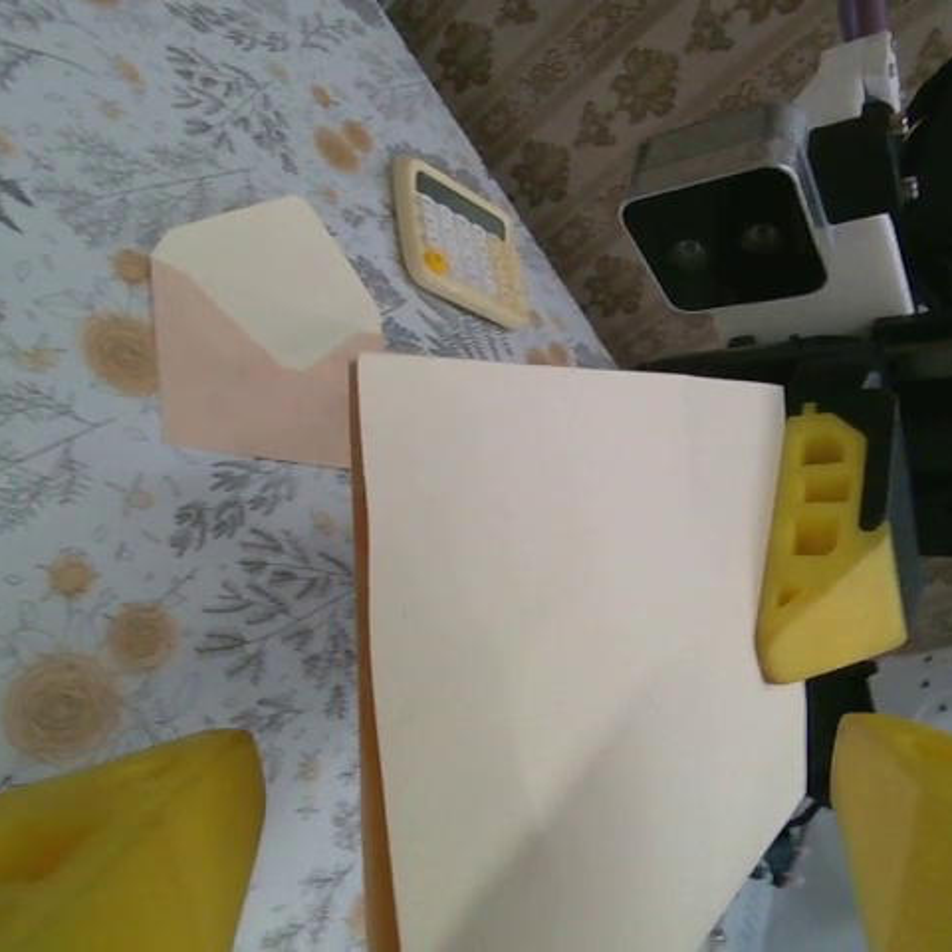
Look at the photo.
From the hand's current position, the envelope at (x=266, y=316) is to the left.
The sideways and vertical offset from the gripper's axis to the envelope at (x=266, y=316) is 15.8 centimeters left and 4.3 centimeters down.
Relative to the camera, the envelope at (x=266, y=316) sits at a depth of 46.1 centimeters.
